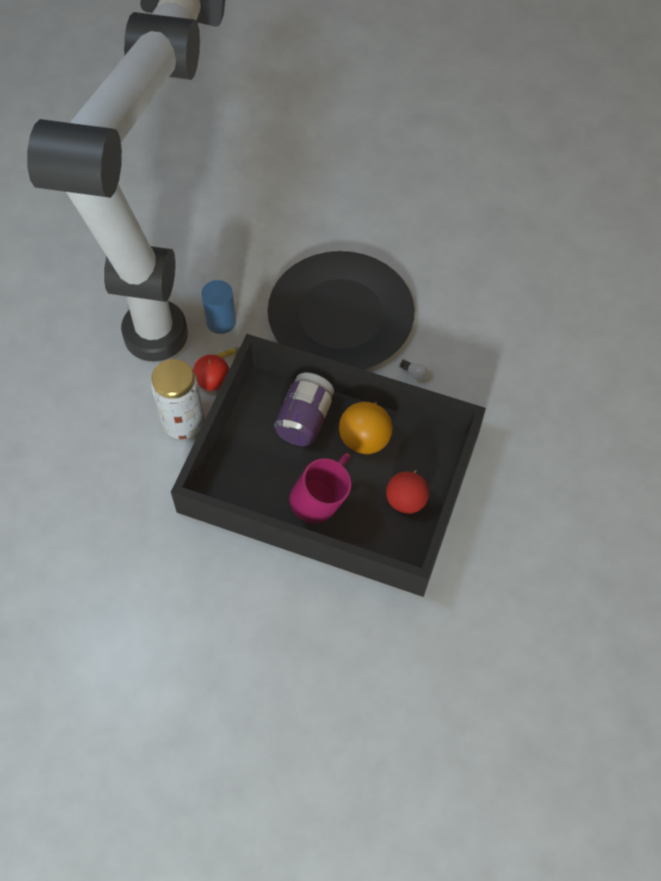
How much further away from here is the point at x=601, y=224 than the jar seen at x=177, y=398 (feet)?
1 foot
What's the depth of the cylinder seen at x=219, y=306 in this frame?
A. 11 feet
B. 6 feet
B
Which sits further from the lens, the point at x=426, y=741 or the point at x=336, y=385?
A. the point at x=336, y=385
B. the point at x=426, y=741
A
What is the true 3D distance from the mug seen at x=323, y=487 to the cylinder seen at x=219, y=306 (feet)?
1 foot
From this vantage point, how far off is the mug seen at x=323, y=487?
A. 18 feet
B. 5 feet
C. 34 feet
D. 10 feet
B
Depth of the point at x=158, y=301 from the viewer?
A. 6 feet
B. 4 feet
A
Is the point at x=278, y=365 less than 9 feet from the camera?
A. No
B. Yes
B
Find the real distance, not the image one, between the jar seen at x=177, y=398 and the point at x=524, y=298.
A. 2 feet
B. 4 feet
A
